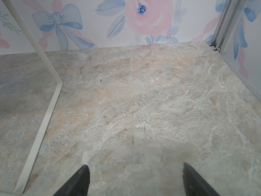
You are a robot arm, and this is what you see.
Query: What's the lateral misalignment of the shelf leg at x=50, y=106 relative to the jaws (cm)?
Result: 16.5 centimetres to the left
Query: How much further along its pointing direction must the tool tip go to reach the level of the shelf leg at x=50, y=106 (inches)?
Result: 5.9 inches
